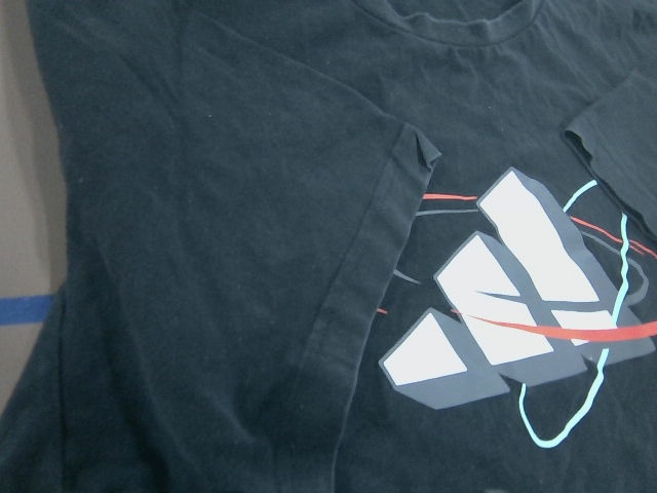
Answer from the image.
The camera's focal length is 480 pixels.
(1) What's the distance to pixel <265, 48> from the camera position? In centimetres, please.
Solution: 23.0 cm
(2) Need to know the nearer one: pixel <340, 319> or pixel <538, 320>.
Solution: pixel <340, 319>
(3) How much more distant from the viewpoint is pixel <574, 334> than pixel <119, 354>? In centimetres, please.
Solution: 7.6 cm
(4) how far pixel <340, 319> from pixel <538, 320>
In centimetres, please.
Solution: 10.9 cm
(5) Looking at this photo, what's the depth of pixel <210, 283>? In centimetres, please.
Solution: 19.3 cm
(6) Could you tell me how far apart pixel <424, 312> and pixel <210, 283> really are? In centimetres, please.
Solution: 9.8 cm
